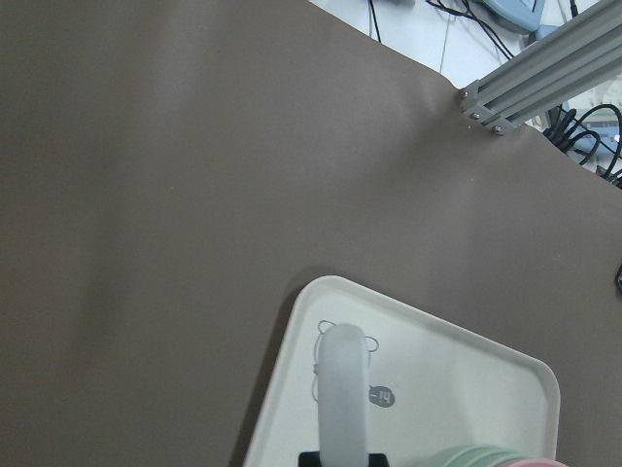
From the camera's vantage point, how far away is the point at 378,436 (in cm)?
37.3

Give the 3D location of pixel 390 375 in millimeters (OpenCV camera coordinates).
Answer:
(68, 120, 390)

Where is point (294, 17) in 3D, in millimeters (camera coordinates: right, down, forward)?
(-16, -207, 428)

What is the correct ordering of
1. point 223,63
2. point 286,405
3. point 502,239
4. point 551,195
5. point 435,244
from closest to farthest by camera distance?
point 286,405, point 223,63, point 435,244, point 502,239, point 551,195

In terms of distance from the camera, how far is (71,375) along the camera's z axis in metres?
0.289

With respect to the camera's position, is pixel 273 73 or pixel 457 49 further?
pixel 457 49

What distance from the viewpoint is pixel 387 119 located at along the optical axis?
0.451 m

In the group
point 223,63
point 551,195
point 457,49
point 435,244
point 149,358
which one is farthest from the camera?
point 457,49

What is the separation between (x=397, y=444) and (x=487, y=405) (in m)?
0.108

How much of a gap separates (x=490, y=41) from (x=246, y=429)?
0.686m

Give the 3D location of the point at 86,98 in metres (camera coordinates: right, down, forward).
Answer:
(-0.164, -0.100, 0.329)

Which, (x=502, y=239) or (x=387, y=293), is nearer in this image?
(x=387, y=293)

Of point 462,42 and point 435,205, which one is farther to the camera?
point 462,42

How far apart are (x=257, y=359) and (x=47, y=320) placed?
0.474ft

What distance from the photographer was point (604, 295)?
0.545 metres

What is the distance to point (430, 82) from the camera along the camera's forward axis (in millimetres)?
488

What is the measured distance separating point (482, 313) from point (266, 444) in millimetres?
249

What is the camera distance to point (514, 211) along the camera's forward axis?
506 mm

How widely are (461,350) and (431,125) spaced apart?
0.230 meters

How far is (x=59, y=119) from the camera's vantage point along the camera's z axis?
0.318m

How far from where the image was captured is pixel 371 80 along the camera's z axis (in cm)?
45.4

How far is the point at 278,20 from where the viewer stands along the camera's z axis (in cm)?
41.9

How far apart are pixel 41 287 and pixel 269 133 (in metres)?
0.209
